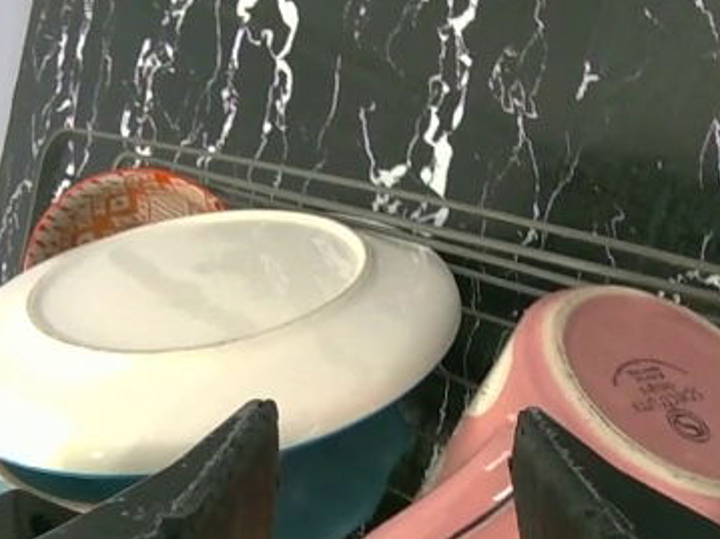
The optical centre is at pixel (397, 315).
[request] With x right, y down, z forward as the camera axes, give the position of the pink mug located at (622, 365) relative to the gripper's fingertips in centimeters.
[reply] (6.1, -0.6, 5.8)
